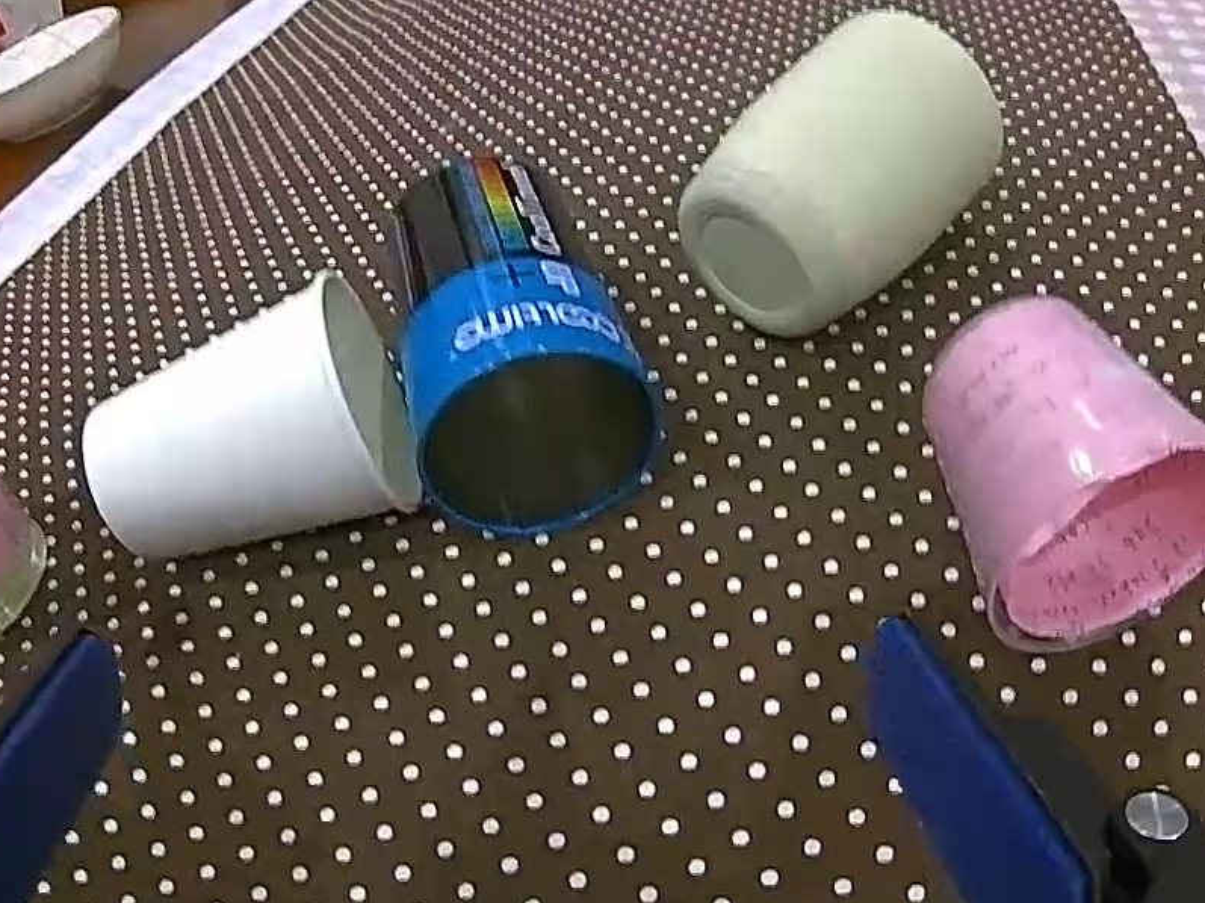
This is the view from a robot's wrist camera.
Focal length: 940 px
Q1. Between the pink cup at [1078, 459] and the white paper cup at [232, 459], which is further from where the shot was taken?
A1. The white paper cup sits farther back.

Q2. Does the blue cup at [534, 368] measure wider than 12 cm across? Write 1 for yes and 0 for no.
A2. 0

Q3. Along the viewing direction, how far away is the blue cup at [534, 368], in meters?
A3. Roughly 0.232 m.

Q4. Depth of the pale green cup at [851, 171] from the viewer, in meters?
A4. About 0.258 m.

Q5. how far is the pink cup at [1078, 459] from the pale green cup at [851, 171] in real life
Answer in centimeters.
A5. About 12.0 cm apart.

